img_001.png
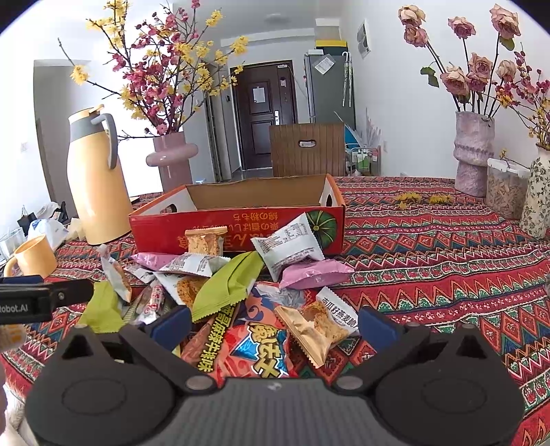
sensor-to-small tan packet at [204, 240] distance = 12.9 inches.
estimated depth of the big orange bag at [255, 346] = 7.2 inches.
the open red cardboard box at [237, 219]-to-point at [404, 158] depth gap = 42.4 inches.
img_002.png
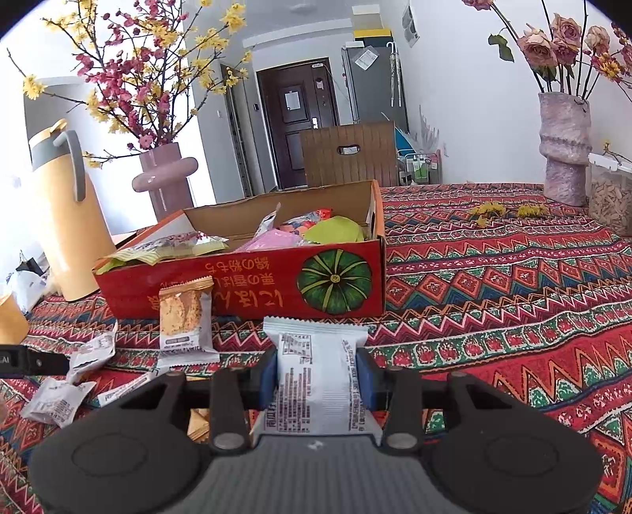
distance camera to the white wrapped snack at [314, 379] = 4.6 inches.
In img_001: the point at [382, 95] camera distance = 63.5 inches.
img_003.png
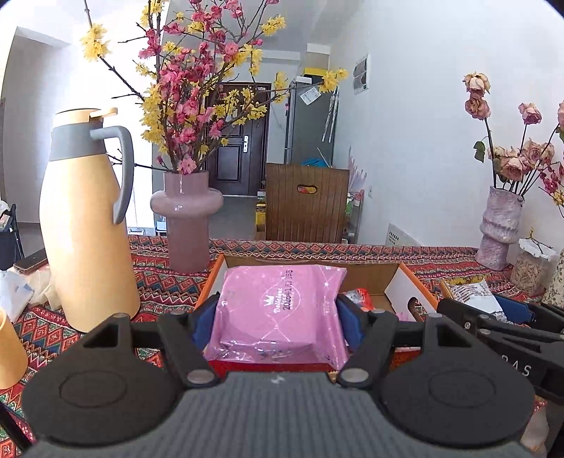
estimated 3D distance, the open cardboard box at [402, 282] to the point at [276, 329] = 14.8 inches.
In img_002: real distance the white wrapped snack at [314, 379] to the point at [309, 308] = 5.1 inches.
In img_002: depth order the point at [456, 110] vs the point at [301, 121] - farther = The point at [301, 121].
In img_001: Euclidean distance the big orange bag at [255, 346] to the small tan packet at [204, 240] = 7.3 inches.
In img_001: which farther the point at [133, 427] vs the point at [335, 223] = The point at [335, 223].
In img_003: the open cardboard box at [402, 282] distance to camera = 16.7 inches.
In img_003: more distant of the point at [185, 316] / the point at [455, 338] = The point at [185, 316].
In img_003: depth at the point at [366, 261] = 24.6 inches.
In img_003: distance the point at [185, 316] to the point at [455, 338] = 4.3 inches.
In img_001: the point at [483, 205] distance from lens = 18.6 inches.
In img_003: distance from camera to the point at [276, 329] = 4.8 inches.
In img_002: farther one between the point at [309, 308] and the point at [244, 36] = The point at [244, 36].
